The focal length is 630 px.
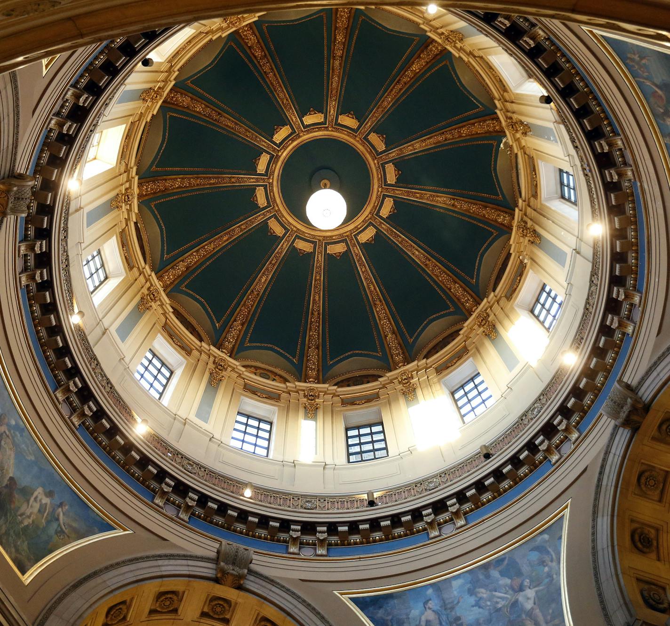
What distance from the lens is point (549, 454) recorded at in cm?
1591

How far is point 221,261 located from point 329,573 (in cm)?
1634

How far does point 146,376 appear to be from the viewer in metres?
20.5

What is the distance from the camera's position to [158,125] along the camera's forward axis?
2464cm

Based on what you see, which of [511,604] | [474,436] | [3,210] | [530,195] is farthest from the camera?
[530,195]

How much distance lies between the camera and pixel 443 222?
28.6 meters

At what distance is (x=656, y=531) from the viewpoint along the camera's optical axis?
1397cm

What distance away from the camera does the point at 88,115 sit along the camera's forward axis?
1332 cm

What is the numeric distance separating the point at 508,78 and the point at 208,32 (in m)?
10.3

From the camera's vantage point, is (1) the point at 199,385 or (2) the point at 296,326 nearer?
(1) the point at 199,385

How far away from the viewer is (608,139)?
525 inches

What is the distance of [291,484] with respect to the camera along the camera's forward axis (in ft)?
63.2

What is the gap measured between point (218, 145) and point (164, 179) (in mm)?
3280

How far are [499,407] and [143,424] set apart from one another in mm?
10505

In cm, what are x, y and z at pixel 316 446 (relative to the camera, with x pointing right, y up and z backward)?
(-64, -461, -2164)

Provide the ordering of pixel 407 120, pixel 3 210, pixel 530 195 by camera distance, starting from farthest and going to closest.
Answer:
1. pixel 407 120
2. pixel 530 195
3. pixel 3 210

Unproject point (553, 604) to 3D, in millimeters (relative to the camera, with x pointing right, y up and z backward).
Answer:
(4872, -6507, -14016)

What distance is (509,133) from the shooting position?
2302 cm

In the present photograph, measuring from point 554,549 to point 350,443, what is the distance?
29.1 ft

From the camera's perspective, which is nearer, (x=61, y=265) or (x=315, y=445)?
(x=61, y=265)

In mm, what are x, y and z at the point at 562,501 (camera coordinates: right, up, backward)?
(5380, -4451, -14836)

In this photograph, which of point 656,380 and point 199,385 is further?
point 199,385

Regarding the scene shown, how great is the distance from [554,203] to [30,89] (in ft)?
53.3
